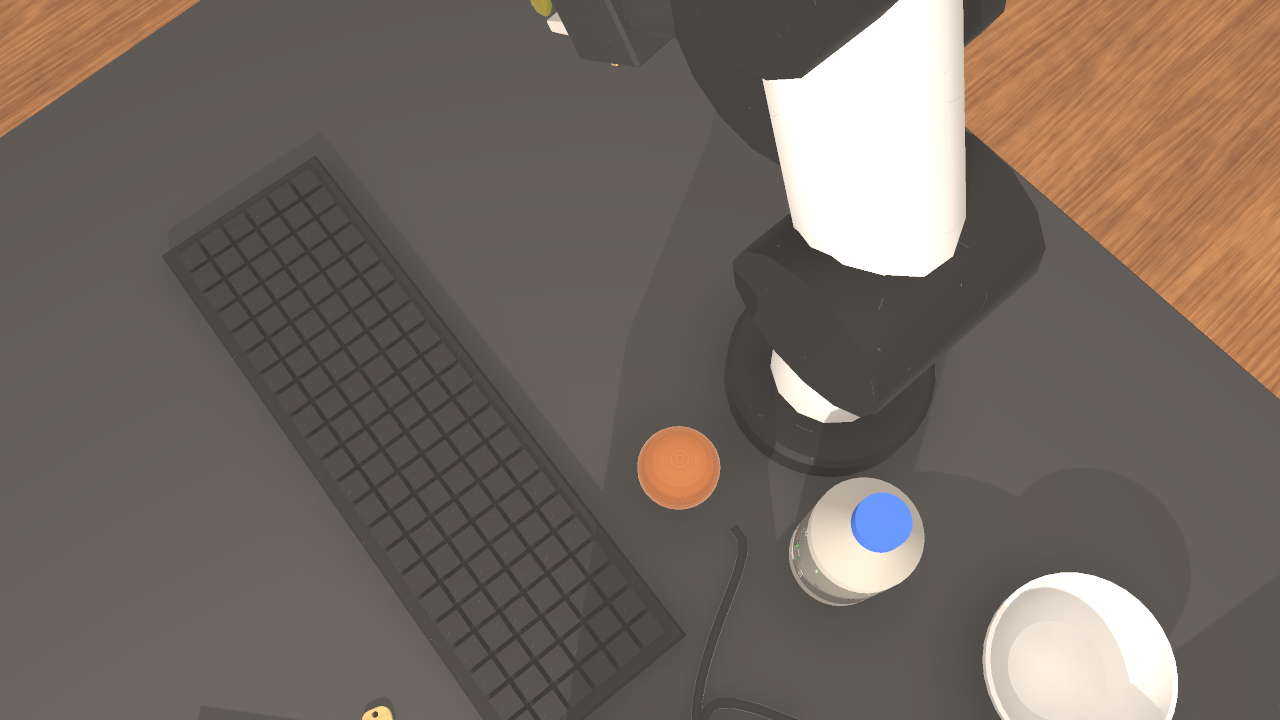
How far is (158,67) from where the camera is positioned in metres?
0.795

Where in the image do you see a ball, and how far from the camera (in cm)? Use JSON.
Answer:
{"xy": [678, 467], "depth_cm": 63.8}

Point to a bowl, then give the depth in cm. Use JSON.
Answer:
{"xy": [1078, 654], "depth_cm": 64.8}

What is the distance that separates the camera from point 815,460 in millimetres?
658

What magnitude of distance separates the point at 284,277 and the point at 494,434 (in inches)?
7.45

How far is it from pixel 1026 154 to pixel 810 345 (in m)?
1.173

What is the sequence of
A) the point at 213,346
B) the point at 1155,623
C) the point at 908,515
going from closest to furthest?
the point at 908,515 < the point at 1155,623 < the point at 213,346

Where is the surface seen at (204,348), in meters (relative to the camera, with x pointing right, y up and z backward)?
(-0.306, 0.008, -0.722)

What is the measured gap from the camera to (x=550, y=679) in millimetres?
637

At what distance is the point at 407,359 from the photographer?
700mm

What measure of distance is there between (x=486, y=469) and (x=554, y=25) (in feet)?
0.963

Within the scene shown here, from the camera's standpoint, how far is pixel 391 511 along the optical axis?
671 mm

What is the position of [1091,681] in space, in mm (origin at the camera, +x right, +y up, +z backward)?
(283, -201, -643)

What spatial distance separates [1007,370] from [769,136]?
0.316 metres

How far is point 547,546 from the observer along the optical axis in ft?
2.164

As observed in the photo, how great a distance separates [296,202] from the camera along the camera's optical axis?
74.1 cm

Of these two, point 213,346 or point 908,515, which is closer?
point 908,515

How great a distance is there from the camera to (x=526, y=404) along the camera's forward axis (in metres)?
0.707

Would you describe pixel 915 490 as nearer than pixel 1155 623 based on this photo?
No
